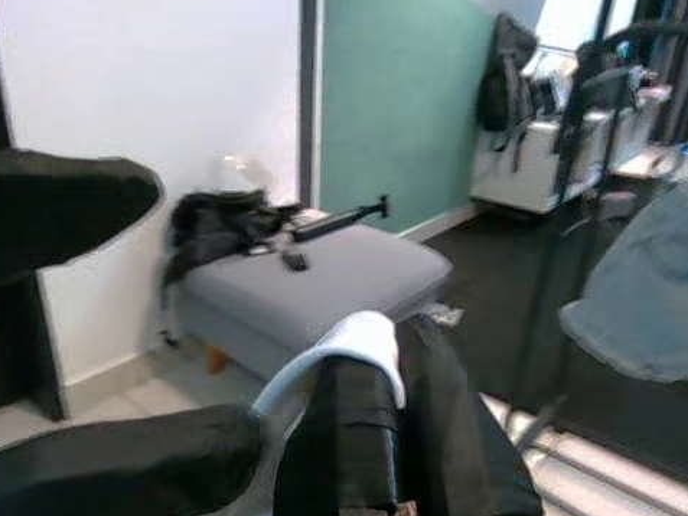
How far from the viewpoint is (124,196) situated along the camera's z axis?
5.60 inches

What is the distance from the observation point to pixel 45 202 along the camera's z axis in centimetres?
13.0

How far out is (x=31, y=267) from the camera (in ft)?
0.444

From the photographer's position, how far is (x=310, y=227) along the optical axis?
142.1cm

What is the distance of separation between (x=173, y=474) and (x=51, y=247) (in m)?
0.075

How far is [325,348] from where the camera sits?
0.096 meters

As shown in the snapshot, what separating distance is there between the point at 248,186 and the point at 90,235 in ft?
4.086

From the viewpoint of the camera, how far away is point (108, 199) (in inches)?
5.48

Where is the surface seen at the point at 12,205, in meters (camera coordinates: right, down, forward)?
(-0.075, -0.012, 0.131)

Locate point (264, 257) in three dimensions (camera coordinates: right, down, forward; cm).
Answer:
(-17.5, -0.1, 129.0)

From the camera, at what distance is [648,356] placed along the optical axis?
777 millimetres

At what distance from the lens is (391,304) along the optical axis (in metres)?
1.225

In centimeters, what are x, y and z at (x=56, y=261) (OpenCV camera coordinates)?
(-6.8, 0.1, 13.8)

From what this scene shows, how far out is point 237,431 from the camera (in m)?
0.092
